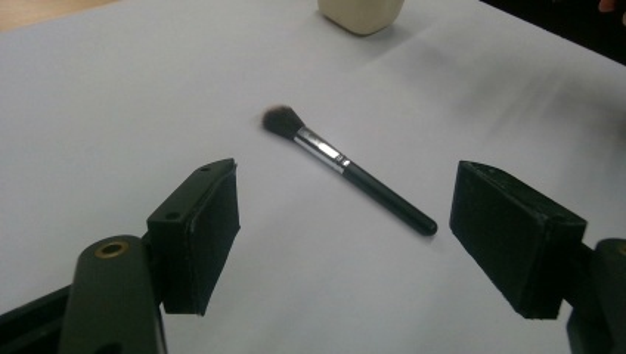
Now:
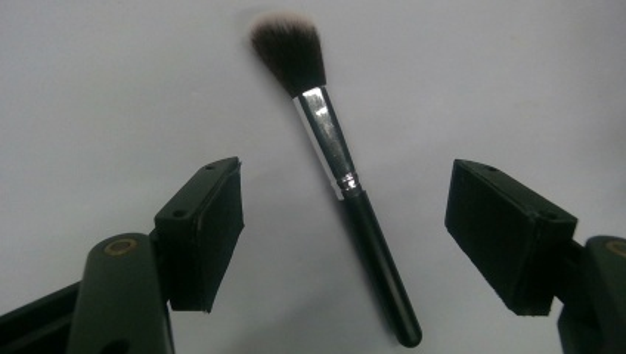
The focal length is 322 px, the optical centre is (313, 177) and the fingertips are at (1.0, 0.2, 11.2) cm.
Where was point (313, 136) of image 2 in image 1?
[314, 151]
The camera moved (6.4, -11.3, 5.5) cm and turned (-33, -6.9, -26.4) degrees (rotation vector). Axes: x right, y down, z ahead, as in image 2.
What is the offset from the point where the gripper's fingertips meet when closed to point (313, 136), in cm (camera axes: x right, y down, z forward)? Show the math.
In image 1: (314, 151)
Lens distortion: small
Without the rotation = (314, 151) rotated by (33, 6.9, 26.4) degrees = (423, -49)
Shift in y = -49 - 136 = -185 px
Pixels from centre = -49 - 177 = -226 px
Depth = (focal length * move down - pixels from centre * move ahead) / shift = (322 * (-11.3) - (-226) * 5.5) / (-185) = (-3638.6 - (-1243)) / (-185) = -2395.6 / (-185) = 12.9 cm
Right of the camera = (x - centre x) * depth / focal length = (313 - 313) * 12.9 / 322 = 0.0 cm
Down from the camera = (y - centre y) * depth / focal length = (136 - 177) * 12.9 / 322 = -1.6 cm
From the fingertips = (right, down, depth) - fingertips = (0.0, -1.6, 12.9) - (1.0, 0.2, 11.2) = (-1.0, -1.8, 1.7) cm
Between the fingers? no
